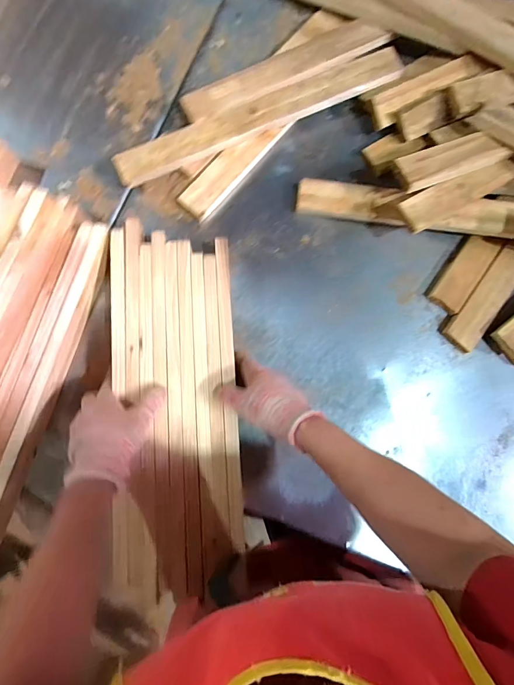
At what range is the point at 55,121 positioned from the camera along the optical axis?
2.094ft

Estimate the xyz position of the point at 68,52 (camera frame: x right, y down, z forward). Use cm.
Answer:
(-33.0, -50.9, 64.9)

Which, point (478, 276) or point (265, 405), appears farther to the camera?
point (478, 276)

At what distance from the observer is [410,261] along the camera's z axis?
0.632 metres

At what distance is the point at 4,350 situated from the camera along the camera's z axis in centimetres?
51.1

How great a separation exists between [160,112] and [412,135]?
43.4cm

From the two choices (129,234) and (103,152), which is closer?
(129,234)

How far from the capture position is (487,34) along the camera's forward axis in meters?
0.572

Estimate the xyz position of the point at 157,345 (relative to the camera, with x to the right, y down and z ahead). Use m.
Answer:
(-0.143, 0.004, 0.533)

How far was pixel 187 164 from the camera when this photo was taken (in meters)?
0.604

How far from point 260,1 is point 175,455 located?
2.673 feet

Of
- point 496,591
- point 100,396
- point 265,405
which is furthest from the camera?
point 100,396

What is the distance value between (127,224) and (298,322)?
0.303m

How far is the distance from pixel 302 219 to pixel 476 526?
1.589 feet

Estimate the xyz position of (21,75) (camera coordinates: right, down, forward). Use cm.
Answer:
(-40.9, -46.5, 64.5)

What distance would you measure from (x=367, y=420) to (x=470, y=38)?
0.631m

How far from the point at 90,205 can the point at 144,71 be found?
0.269m

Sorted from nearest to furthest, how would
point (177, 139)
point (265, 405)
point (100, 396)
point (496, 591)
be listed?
point (496, 591)
point (265, 405)
point (100, 396)
point (177, 139)

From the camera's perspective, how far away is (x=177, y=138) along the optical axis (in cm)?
59.7

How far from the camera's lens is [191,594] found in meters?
0.491

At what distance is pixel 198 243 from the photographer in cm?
61.2

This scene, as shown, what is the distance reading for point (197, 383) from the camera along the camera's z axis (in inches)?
20.89

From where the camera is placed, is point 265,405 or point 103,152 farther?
point 103,152
